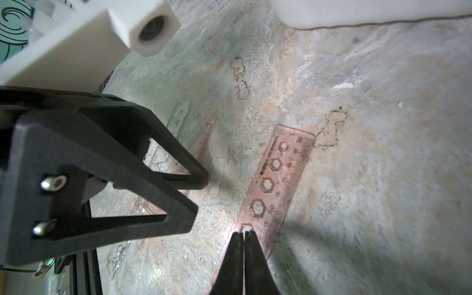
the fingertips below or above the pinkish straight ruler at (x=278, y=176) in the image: Below.
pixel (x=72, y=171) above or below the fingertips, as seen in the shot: Above.
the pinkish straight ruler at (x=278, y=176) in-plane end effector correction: 2.5 cm to the right and 2.1 cm up.
